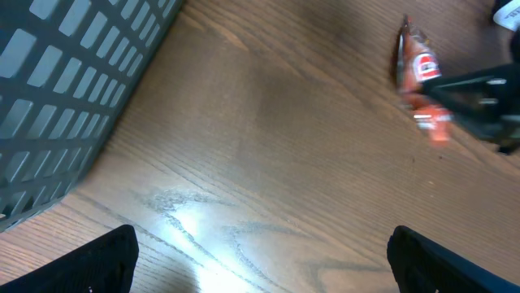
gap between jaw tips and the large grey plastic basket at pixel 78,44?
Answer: Approx. 18.0 centimeters.
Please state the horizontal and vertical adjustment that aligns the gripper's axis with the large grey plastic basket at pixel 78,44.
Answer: Left 12.3 centimeters, then up 5.7 centimeters.
